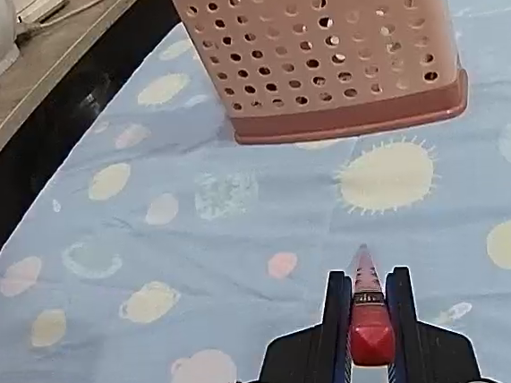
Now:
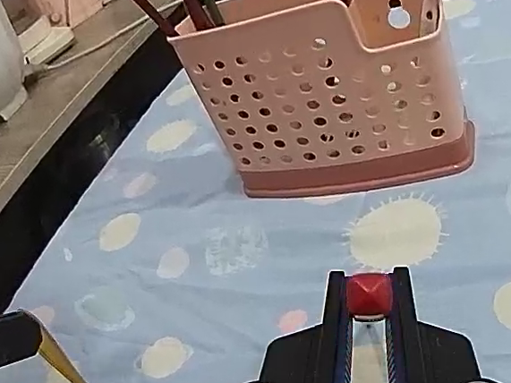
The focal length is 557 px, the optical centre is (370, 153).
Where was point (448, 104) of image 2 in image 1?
[442, 48]
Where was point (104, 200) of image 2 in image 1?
[94, 151]
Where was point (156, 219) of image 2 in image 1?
[146, 168]
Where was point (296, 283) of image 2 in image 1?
[287, 226]
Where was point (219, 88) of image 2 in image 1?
[212, 30]
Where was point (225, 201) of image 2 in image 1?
[216, 149]
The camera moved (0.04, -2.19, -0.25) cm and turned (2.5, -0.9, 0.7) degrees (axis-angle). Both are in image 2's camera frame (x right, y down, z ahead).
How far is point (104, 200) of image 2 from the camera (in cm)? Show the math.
In image 1: (94, 151)
Lens distortion: too large to triangulate
Depth by eye ≈ 50.5 cm
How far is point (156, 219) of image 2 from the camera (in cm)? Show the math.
In image 1: (146, 168)
Lens distortion: too large to triangulate
Depth by eye ≈ 45.5 cm
